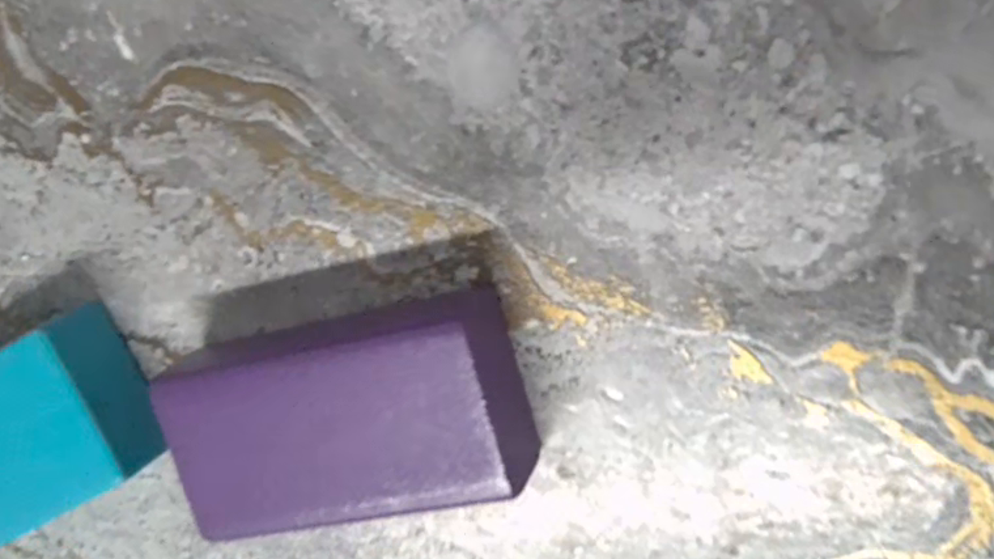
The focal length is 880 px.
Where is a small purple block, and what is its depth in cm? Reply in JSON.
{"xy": [345, 418], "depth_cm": 14.3}
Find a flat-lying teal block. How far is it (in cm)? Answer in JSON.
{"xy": [32, 428], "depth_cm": 15.9}
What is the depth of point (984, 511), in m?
0.14
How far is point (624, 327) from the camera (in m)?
0.15
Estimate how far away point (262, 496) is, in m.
0.15
